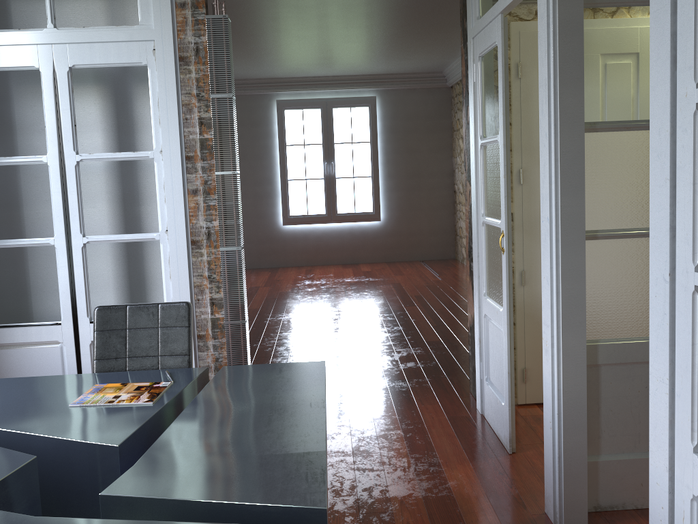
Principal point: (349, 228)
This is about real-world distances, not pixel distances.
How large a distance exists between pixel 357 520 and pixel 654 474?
1.32m

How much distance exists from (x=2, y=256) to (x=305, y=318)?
3204mm

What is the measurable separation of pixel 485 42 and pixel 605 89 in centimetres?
92

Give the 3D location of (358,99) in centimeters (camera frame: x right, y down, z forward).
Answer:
(16, -202, 954)

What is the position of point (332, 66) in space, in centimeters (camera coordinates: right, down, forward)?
(-24, -231, 864)

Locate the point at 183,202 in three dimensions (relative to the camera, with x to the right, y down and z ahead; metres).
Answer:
(-0.87, -0.13, 3.18)

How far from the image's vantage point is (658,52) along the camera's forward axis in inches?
60.6

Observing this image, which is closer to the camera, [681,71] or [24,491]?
[681,71]

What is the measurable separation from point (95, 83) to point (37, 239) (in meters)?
0.95

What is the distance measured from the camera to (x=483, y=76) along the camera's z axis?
3277 mm

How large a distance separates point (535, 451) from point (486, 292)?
0.86 metres

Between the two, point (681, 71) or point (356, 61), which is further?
point (356, 61)

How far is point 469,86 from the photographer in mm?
3478

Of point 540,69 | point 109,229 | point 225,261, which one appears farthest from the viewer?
point 109,229

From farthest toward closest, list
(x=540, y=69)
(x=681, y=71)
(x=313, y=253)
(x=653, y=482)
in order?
1. (x=313, y=253)
2. (x=540, y=69)
3. (x=653, y=482)
4. (x=681, y=71)

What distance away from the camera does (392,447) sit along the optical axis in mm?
3197

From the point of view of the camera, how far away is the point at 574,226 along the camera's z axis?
7.61ft

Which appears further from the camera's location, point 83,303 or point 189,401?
point 83,303

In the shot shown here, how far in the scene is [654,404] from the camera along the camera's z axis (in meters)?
1.64

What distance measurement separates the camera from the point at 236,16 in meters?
5.76

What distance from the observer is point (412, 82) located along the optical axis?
9.60m

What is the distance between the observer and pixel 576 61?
2265 millimetres

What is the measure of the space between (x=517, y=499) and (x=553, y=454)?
1.21 feet
